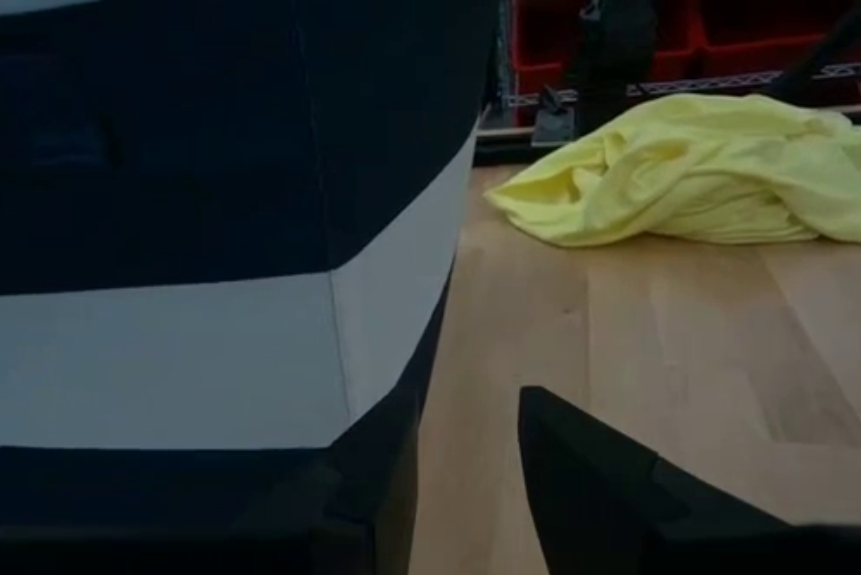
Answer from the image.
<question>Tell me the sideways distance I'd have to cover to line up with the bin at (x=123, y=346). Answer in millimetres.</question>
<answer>100 millimeters to the left</answer>
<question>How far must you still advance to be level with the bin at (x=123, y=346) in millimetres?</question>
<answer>58 millimeters</answer>
